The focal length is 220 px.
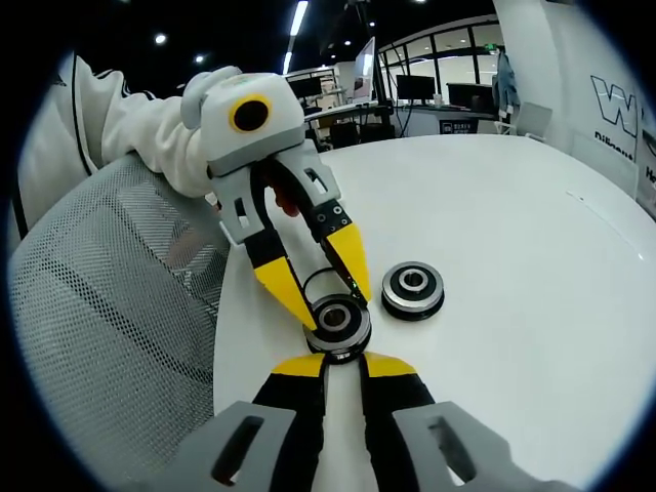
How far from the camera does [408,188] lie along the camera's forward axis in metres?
0.286

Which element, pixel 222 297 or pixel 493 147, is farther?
pixel 493 147

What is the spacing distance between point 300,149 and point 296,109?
3.4cm

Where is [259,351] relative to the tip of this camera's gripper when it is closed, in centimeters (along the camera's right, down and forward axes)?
(-5.9, 0.8, 0.8)

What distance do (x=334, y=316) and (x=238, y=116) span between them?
0.453 ft

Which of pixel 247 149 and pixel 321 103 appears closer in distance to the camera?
pixel 247 149

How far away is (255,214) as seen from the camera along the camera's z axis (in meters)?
0.132

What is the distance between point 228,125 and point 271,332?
145 mm

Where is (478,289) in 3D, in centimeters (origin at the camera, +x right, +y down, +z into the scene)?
(10.6, 2.9, 13.9)

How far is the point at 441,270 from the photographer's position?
16.2cm

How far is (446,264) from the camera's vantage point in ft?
0.542

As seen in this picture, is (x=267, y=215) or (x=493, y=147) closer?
(x=267, y=215)

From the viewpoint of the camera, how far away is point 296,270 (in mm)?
193

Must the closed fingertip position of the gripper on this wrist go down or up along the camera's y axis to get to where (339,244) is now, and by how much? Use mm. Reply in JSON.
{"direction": "up", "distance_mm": 66}

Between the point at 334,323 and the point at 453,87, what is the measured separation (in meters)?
3.870

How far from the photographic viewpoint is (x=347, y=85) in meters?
3.993

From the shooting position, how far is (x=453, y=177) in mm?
296

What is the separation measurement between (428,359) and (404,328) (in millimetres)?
27

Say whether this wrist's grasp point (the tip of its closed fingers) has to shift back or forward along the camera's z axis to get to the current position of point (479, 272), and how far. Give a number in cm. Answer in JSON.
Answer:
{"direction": "forward", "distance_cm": 2.5}

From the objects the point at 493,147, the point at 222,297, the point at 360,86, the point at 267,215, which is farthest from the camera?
the point at 360,86

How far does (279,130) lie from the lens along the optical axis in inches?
5.15

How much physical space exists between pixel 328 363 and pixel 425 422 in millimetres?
79

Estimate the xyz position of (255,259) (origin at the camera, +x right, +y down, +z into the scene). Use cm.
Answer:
(-4.9, 0.5, 12.3)

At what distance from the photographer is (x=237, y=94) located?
9.4 cm

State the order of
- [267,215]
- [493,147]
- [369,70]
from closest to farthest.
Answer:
[267,215]
[493,147]
[369,70]

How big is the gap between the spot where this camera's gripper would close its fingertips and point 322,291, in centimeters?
5.5

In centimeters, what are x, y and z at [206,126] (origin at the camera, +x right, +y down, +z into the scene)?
(-8.2, -7.8, 10.0)
